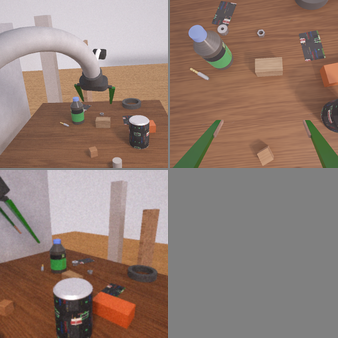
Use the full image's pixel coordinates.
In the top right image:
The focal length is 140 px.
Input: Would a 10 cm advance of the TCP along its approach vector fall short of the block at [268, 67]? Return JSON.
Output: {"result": true}
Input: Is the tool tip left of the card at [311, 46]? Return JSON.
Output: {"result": true}
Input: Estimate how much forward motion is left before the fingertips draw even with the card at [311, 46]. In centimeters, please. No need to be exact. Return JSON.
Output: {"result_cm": 25}
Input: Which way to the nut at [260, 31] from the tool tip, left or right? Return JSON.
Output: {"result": "left"}
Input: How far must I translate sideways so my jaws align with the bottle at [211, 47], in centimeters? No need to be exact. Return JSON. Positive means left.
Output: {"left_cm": 11}
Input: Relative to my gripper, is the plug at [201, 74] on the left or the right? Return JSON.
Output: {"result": "left"}
